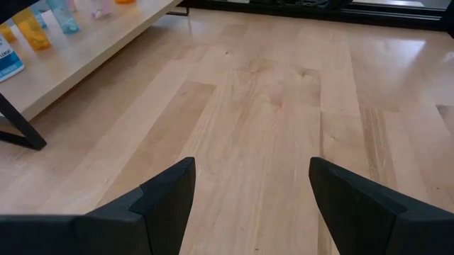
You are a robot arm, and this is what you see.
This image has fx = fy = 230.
sideways and up-down end effector shift to the bottle at (24,18) (centimeters; positive means right and up):
[-26.6, 8.9]
the bottle at (24,18) distance along gripper axis (centimeters):
21.7
